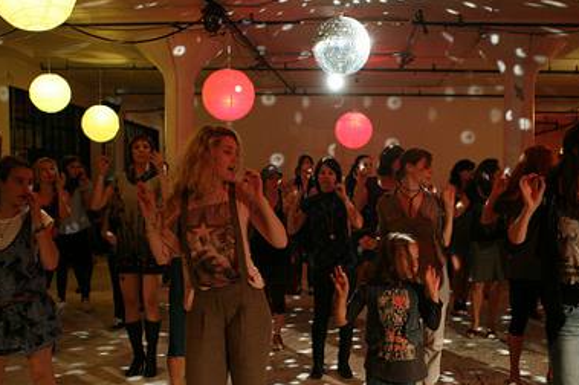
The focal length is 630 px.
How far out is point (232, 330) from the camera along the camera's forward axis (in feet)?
8.48

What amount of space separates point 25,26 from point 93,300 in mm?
4389

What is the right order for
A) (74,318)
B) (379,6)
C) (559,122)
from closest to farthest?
1. (74,318)
2. (379,6)
3. (559,122)

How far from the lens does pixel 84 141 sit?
48.1ft

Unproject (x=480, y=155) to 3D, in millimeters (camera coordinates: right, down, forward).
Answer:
(4151, -811, 13565)

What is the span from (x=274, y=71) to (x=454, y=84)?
13.9 feet

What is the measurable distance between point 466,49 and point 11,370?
775 centimetres

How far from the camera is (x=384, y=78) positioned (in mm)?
12672

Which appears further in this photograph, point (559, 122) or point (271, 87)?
point (559, 122)

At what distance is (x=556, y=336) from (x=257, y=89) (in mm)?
12081

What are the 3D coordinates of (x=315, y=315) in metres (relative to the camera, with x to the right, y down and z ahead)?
(0.18, 0.84, 4.25)

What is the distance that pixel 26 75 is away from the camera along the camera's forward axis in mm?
11925

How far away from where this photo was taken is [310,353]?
4.91 m

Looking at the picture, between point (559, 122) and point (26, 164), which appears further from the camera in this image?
point (559, 122)

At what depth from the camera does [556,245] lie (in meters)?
2.48

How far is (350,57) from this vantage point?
16.5 ft

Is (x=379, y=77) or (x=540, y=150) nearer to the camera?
(x=540, y=150)

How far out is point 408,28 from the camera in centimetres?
847

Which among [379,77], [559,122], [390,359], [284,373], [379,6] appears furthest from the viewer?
[559,122]

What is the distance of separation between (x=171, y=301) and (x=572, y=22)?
651cm

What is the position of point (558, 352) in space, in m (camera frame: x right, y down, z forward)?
(1.06, 0.63, 2.39)

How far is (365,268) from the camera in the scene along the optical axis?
2782mm

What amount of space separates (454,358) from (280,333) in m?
1.40
